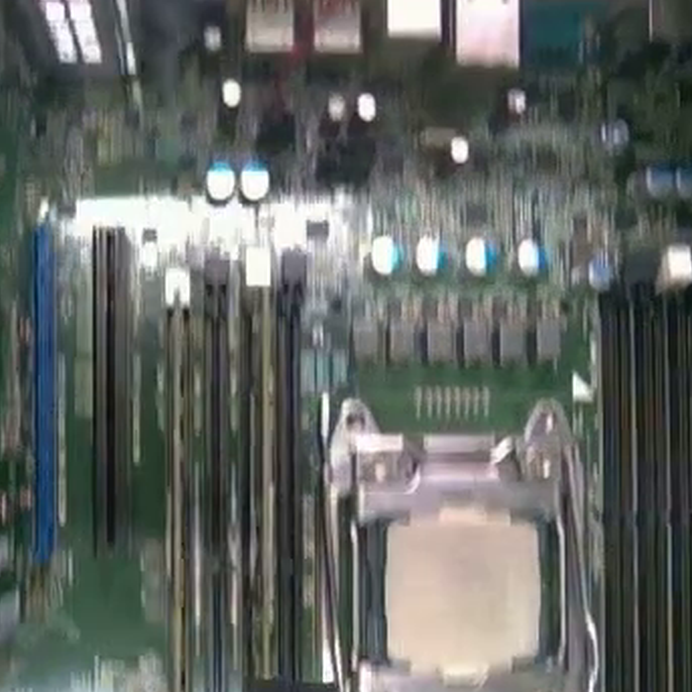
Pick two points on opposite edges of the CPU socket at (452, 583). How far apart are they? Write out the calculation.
Physical size ≈ 6.7 cm
Edge pixels: (352, 591), (588, 573)
Size in pixels = √((588 - 352)² + (591 - 573)²) = 237 px
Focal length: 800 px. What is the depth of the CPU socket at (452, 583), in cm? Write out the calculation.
Depth = focal length × physical size / size in pixels = 800 × 6.7 / 237 = 22.6 cm
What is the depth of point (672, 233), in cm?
23.2
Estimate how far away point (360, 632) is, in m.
0.220
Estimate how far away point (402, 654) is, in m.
0.219
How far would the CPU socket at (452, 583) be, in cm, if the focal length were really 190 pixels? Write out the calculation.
Depth = focal length × physical size / size in pixels = 190 × 6.7 / 237 = 5.4 cm
